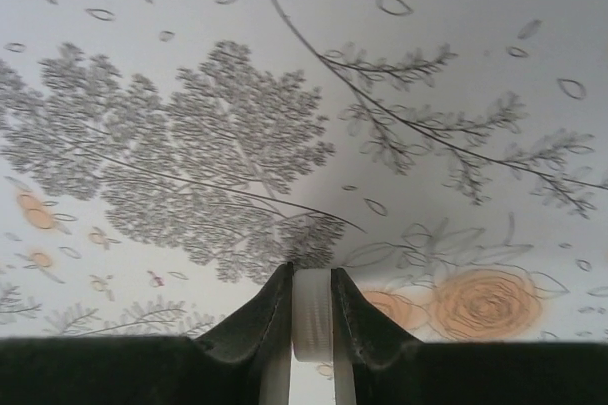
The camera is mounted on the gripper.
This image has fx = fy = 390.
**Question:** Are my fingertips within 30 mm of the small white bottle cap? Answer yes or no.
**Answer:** Yes.

